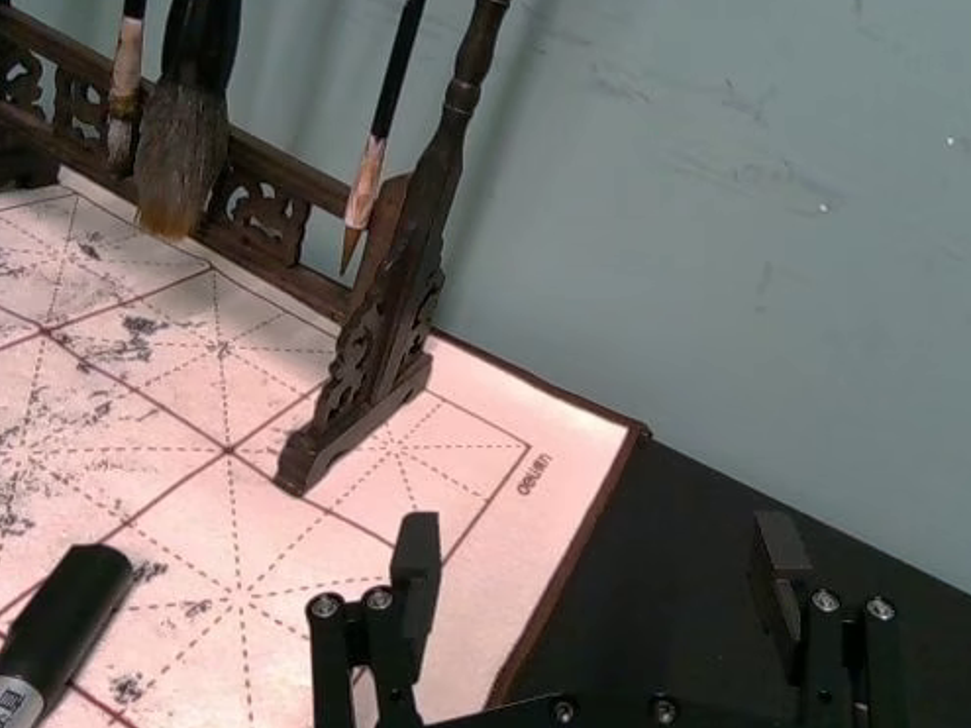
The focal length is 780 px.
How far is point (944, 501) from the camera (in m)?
0.407
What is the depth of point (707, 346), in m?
0.415
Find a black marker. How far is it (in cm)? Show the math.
Position in the image: (51, 634)
Endpoints: (6, 643), (67, 682)
Span in the image = √((67 - 6)² + (682 - 643)²) = 72 px
Physical span ≈ 1.9 cm
Depth = focal length × physical span / span in the image = 780 × 1.9 / 72 = 20.6 cm
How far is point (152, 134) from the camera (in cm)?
29.7
